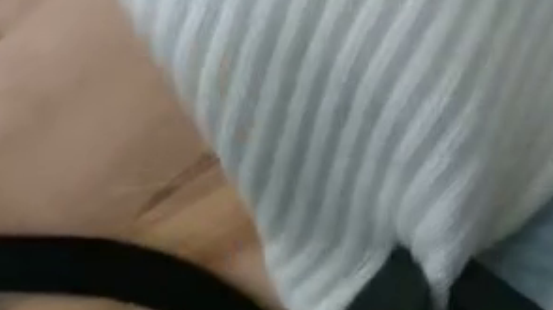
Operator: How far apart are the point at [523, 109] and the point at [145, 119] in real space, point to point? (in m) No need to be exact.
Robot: 0.07
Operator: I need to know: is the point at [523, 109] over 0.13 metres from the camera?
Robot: nope
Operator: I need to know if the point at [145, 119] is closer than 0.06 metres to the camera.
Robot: nope
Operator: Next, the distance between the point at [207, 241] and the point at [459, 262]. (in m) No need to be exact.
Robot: 0.05
